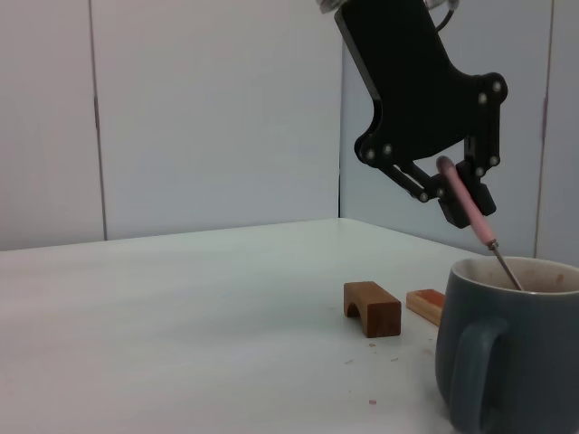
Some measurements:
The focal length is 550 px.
Input: Any idea how far the point at x=37, y=159 is from the point at x=451, y=391?
A: 666 millimetres
B: 1143 millimetres
Output: A
Input: The point at x=384, y=58 is how far from the camera?
A: 140 millimetres
B: 633 millimetres
C: 298 millimetres
D: 66 millimetres
Output: C
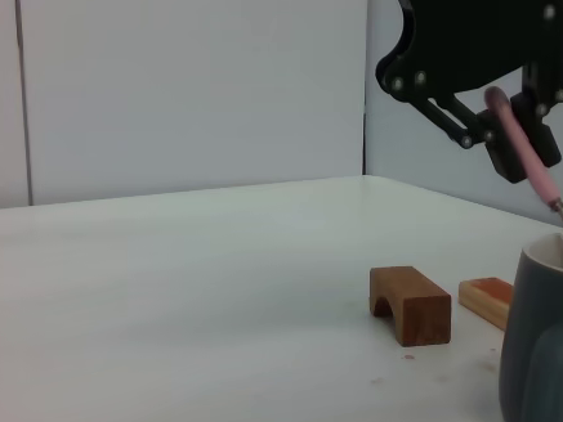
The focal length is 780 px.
Input: Any idea how far the arch at x=409, y=304 is from the flat block at x=486, y=301?
A: 267 millimetres
B: 70 millimetres
C: 137 millimetres
Output: B
Input: The arch at x=409, y=304 is how far from the camera?
A: 4735 millimetres
B: 980 millimetres
C: 2154 millimetres
D: 446 millimetres
Output: D
